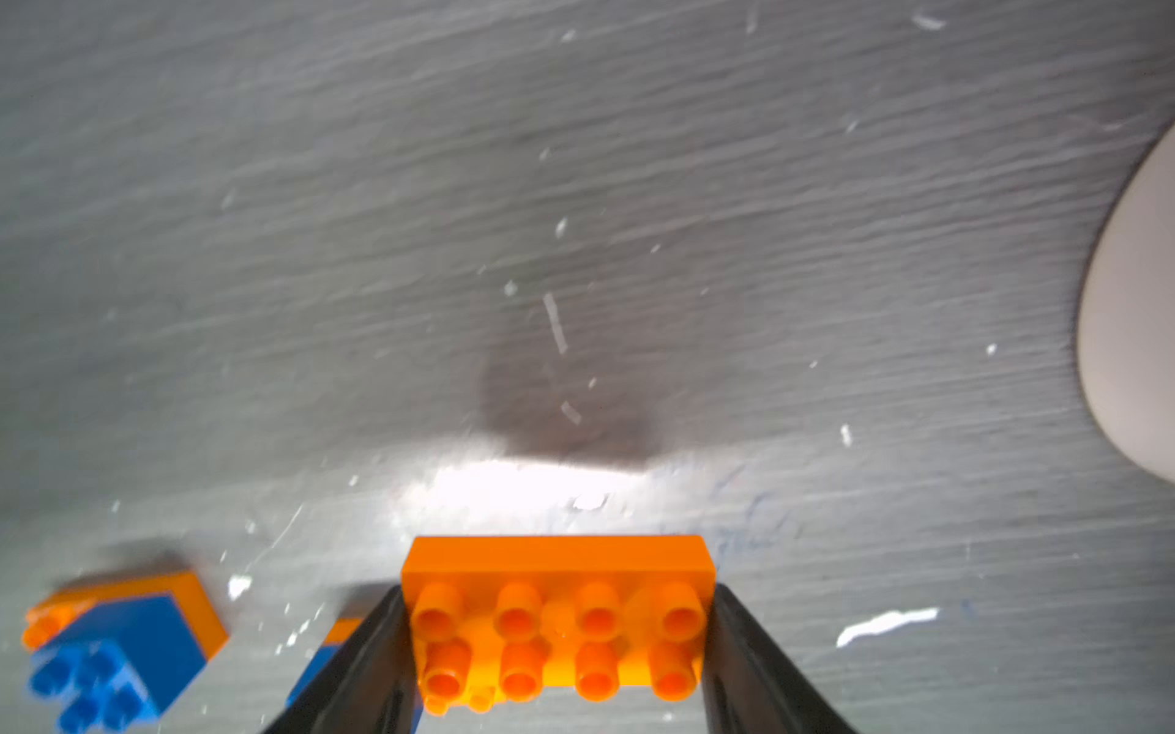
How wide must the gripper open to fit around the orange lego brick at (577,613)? around 3.0 centimeters
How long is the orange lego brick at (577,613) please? around 5.7 centimeters
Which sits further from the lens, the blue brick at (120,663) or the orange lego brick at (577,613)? the blue brick
